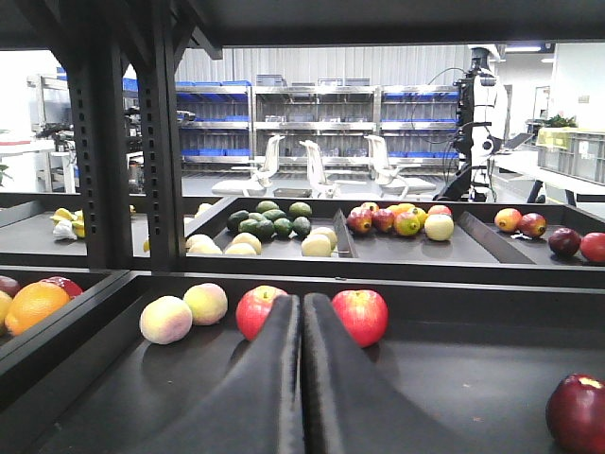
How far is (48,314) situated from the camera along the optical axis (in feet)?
2.516

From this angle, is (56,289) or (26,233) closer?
(56,289)

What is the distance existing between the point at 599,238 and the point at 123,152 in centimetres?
111.8

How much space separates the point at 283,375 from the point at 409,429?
2.4 cm

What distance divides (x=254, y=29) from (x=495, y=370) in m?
0.960

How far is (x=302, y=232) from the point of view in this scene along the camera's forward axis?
1.393 meters

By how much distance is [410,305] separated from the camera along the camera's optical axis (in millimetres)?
859

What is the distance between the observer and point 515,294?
83.3 centimetres

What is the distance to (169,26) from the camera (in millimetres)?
893

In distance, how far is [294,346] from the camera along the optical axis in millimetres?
90

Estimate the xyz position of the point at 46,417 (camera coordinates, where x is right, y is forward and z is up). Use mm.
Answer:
(-306, 573, -248)

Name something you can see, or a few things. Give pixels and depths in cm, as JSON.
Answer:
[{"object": "apples", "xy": [361, 315], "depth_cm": 73.5}]

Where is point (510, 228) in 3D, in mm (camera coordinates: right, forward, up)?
(655, 1456, -48)

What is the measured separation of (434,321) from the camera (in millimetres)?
859

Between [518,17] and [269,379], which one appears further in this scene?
[518,17]

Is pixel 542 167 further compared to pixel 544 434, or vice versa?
pixel 542 167

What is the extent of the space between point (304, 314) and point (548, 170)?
2.762 m

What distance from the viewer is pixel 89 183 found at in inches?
35.89
